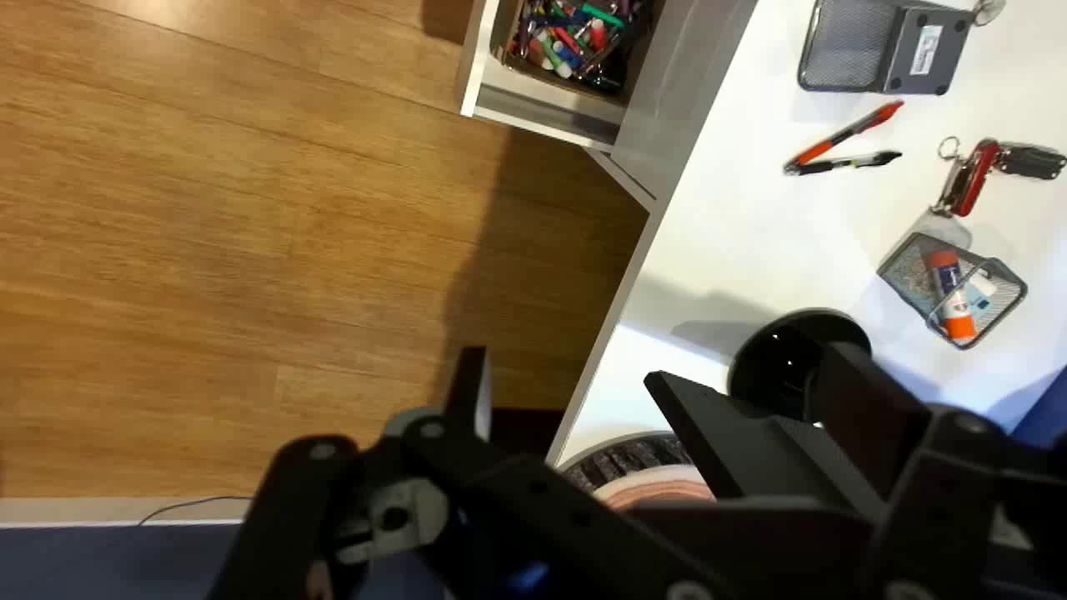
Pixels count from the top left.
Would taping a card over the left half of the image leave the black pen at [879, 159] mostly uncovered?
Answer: Yes.
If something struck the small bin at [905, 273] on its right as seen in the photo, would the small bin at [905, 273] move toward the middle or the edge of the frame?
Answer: The middle.
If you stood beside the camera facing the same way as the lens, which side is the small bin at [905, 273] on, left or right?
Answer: Right.
